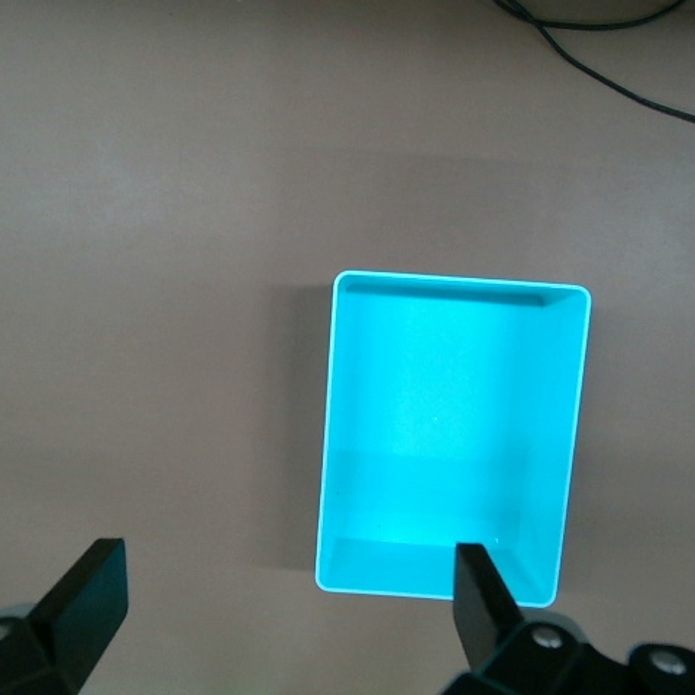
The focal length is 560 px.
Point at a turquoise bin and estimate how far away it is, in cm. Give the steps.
Position in the image: (455, 372)
Edges: (326, 428), (574, 447)
Apparent size = √((574 − 326)² + (447 − 428)²) = 249 px
Actual size ≈ 26.2 cm
Distance from the camera = focal length × actual size / apparent size = 560 × 26.2 / 249 = 58.9 cm
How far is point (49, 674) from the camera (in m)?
0.092
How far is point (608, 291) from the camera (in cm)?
61.5
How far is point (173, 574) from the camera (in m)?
0.666
